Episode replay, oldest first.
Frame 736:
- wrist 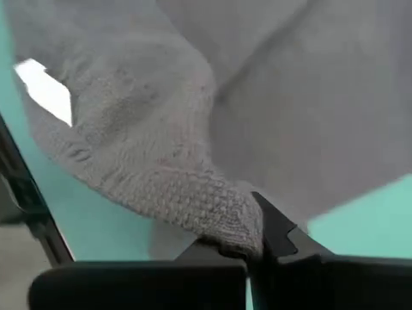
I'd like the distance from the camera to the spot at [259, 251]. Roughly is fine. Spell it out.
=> seventy-one millimetres
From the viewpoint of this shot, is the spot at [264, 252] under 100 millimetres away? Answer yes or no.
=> yes
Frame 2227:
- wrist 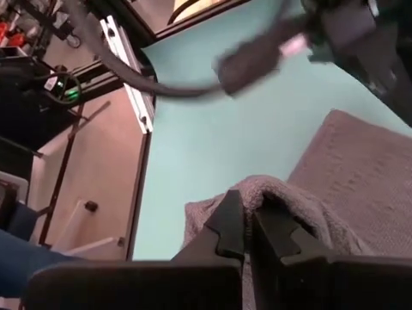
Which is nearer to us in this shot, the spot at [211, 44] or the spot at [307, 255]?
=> the spot at [307, 255]
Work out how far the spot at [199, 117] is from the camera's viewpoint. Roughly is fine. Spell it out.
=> three hundred forty-five millimetres
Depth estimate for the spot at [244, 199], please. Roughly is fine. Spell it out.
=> ninety-three millimetres
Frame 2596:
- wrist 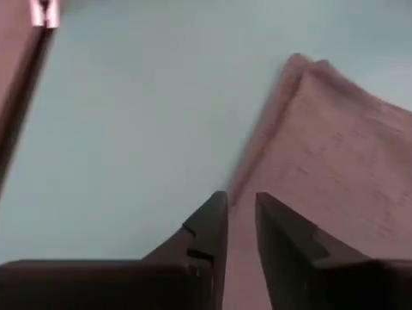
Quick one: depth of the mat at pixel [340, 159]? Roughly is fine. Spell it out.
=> two hundred twenty millimetres
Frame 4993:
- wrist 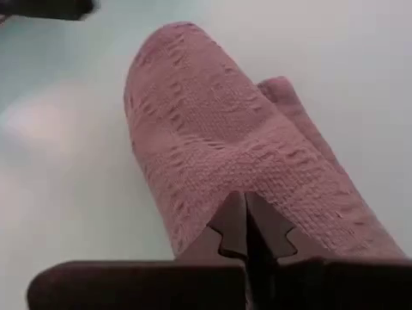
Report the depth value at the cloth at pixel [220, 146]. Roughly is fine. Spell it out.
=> one hundred thirty-seven millimetres
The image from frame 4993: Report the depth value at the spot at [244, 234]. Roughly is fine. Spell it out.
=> seventy-three millimetres
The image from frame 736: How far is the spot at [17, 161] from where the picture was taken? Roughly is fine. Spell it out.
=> three hundred eight millimetres
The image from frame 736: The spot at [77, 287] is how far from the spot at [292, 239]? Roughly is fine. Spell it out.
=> forty-nine millimetres
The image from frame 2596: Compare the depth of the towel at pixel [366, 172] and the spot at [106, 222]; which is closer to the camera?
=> the spot at [106, 222]
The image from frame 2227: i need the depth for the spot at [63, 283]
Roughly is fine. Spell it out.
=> thirty-five millimetres
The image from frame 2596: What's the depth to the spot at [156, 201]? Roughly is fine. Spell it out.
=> one hundred ninety millimetres
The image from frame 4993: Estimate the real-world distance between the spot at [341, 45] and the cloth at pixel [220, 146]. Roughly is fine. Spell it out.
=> one hundred forty-six millimetres
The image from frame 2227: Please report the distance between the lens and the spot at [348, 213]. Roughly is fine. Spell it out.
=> two hundred twenty-four millimetres
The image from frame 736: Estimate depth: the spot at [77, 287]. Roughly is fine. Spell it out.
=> thirty-five millimetres
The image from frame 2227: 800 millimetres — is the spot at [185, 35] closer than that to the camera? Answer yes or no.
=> yes
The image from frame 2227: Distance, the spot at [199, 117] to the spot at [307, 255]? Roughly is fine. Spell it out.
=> two hundred ninety-five millimetres
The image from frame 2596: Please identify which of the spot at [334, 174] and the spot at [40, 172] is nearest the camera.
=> the spot at [40, 172]
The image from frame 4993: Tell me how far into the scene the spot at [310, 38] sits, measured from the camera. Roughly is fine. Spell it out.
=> two hundred twenty-nine millimetres
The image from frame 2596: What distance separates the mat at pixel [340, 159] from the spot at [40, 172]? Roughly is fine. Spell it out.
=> two hundred nineteen millimetres
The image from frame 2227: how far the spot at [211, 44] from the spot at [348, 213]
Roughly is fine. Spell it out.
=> two hundred fifty-nine millimetres
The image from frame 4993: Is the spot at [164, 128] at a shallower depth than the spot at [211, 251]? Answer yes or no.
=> no
